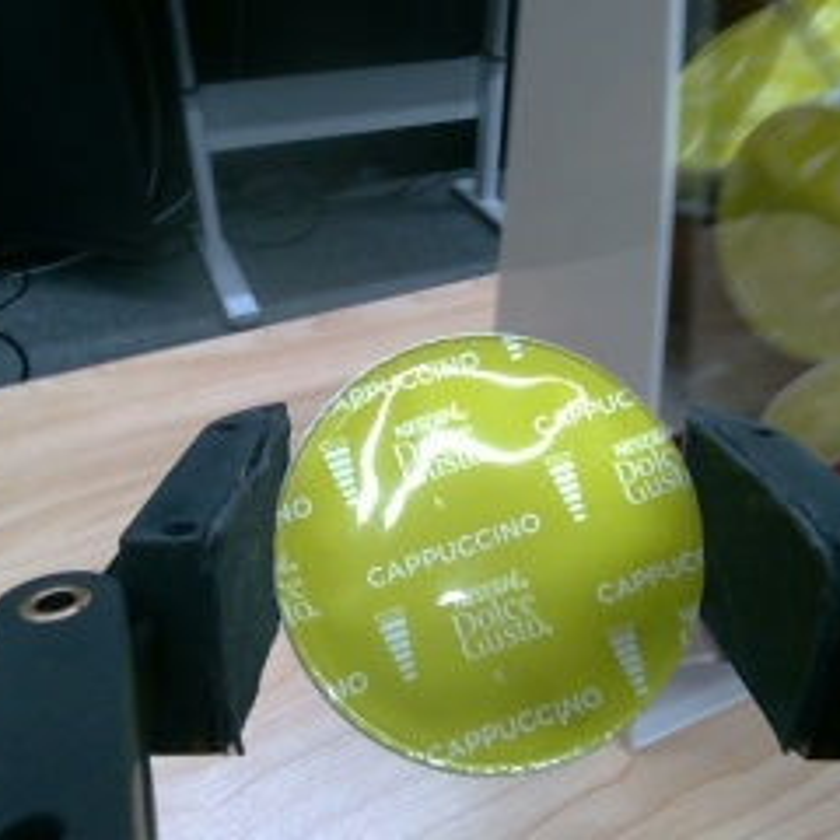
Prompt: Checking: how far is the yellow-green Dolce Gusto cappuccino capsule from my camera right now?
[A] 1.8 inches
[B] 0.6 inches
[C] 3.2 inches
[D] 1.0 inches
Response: C

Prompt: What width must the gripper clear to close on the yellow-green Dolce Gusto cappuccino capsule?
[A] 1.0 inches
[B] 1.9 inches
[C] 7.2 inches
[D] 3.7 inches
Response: B

